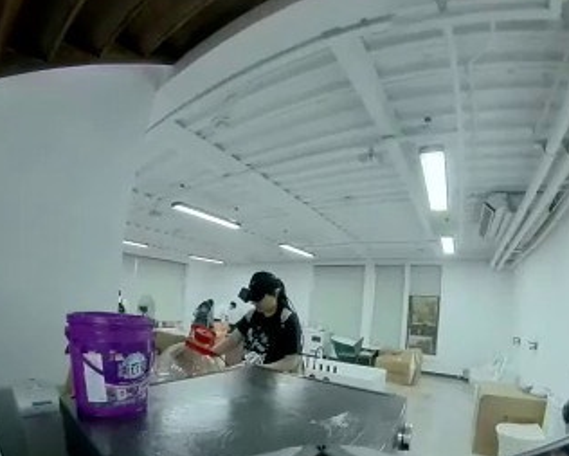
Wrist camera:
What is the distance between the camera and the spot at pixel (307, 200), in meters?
It's 4.073 meters away.
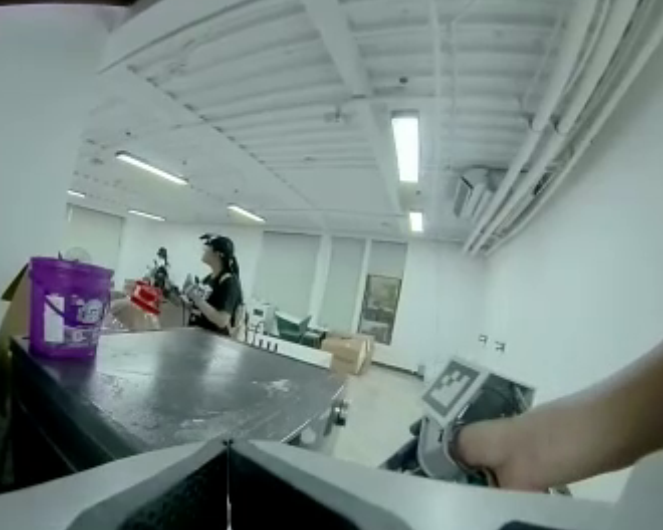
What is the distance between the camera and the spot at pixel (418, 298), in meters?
It's 5.342 meters away.
